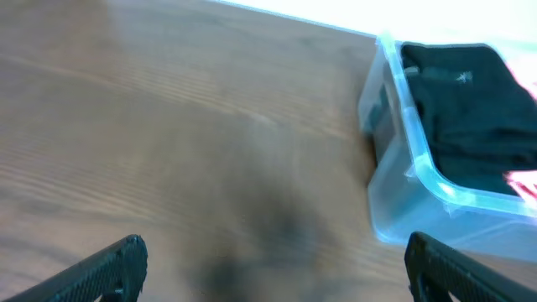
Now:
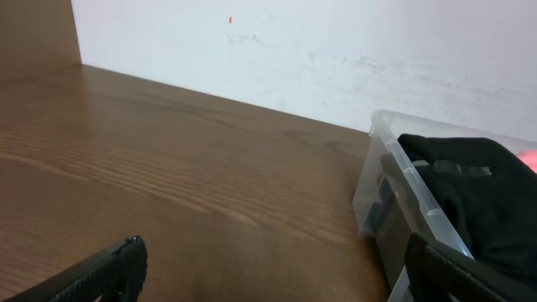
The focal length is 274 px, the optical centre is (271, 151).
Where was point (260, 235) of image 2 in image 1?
[278, 131]
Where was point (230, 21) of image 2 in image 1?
out of view
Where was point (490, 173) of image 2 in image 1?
[471, 77]
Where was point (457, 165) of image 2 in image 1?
[444, 70]
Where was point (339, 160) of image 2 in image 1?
[351, 66]
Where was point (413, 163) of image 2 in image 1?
[405, 69]
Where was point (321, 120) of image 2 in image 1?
[339, 23]
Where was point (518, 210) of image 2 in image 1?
[477, 108]
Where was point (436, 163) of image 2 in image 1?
[426, 68]
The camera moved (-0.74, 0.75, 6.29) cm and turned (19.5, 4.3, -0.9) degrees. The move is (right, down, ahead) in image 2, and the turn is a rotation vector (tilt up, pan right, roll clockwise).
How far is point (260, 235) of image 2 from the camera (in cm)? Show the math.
Same point in image 1: (278, 131)
Lens distortion: small
With the camera's turn undone = (278, 131) rotated by (-19.5, -4.3, 0.9) degrees = (257, 226)
Shift in y = 226 - 235 = -9 px, too small to triangulate
Estimated depth: about 31.2 cm
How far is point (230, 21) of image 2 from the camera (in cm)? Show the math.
Same point in image 1: out of view, so can't triangulate
Estimated depth: about 54.4 cm
